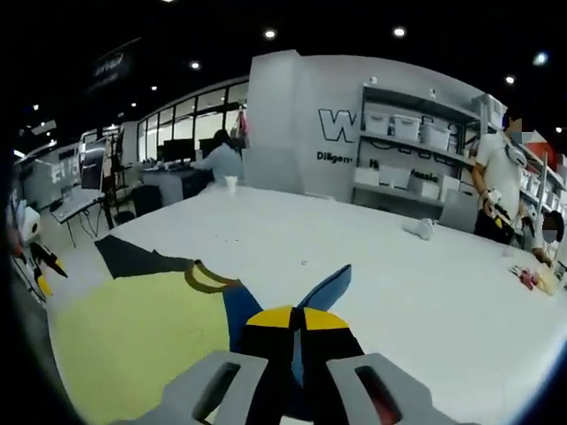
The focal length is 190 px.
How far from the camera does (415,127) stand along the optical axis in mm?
1396

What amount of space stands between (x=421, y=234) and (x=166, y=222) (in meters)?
0.957

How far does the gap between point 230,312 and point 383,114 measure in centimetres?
206.0

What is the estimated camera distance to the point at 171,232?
0.510 meters

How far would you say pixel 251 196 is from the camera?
3.067 feet

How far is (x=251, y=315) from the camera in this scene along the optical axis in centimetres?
27.2

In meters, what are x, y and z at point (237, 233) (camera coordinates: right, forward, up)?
(-0.173, 0.551, -0.033)

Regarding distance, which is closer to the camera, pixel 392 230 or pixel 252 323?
pixel 252 323

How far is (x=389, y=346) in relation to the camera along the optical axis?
22.1 cm

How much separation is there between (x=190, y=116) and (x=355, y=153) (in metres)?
3.917

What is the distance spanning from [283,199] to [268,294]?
634 millimetres

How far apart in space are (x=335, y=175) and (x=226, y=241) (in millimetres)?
2240

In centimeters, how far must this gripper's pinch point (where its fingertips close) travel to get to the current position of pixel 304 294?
22.6

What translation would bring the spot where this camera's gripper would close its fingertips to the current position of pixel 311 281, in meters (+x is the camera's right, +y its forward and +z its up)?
(0.023, 0.247, -0.066)

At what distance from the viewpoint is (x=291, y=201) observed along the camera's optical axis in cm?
89.8

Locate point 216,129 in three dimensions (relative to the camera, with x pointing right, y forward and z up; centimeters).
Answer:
(-167.8, 342.2, 199.3)

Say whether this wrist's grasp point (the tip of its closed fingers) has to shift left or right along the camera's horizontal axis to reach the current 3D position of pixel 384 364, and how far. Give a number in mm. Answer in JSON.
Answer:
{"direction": "right", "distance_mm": 21}

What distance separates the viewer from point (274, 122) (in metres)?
2.353

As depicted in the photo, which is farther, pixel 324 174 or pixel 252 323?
pixel 324 174

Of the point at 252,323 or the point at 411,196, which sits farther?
the point at 411,196

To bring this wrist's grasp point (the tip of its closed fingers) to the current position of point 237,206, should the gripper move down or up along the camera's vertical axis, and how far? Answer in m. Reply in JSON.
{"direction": "up", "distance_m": 0.123}

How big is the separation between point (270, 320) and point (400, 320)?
0.302m

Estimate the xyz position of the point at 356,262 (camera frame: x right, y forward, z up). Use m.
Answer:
(0.156, 0.449, -0.101)

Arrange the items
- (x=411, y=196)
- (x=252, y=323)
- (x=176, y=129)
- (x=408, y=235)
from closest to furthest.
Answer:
(x=252, y=323)
(x=408, y=235)
(x=411, y=196)
(x=176, y=129)

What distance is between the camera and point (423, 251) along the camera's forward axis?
51.4 cm

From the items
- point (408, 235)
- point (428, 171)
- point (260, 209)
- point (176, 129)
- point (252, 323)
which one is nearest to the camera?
point (252, 323)

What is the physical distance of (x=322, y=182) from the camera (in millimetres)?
2590
